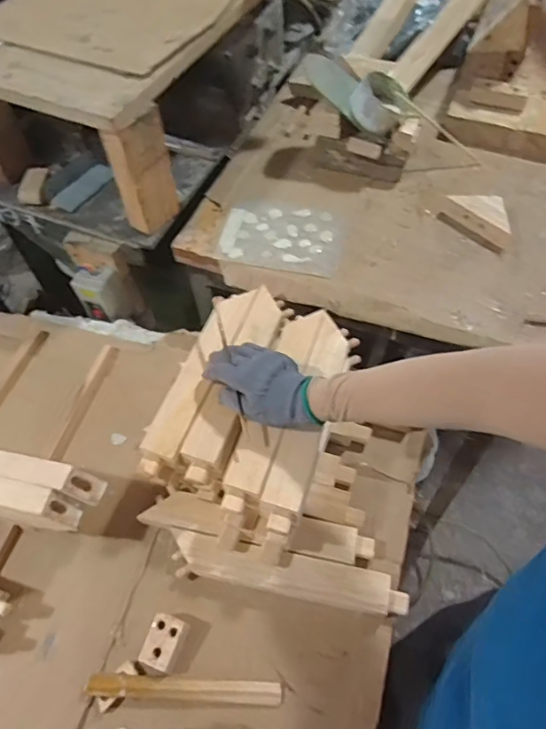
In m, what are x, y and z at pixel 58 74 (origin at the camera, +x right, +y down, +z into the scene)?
(-0.293, -0.396, 0.722)

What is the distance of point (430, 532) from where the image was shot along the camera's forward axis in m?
1.393

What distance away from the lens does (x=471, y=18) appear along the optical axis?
3.828 feet

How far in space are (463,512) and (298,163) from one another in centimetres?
106.9

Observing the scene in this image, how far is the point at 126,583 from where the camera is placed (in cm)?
64.8

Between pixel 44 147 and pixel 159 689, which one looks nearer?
pixel 159 689

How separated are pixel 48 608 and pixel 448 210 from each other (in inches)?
31.13

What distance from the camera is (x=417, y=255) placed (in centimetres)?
79.7

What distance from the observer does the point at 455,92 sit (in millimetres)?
984

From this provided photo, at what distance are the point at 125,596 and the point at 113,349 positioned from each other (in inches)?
14.72

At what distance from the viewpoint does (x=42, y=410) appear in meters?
0.765

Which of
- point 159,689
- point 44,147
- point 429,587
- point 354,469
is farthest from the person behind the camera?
point 429,587

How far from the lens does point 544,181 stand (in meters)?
0.900

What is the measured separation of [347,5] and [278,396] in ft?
2.986

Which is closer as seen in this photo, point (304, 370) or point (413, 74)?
point (304, 370)

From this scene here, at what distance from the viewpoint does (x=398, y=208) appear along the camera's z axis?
855 mm

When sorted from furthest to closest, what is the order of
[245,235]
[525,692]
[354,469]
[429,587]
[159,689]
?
[429,587], [245,235], [354,469], [159,689], [525,692]

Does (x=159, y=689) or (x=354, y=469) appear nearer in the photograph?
(x=159, y=689)

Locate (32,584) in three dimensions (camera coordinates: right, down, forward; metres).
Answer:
(-0.295, 0.270, 0.647)

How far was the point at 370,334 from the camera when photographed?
796 millimetres

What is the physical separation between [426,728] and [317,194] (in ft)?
2.404

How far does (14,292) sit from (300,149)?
1.346 m

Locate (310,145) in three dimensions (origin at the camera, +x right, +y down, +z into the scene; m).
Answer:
(0.066, -0.384, 0.924)
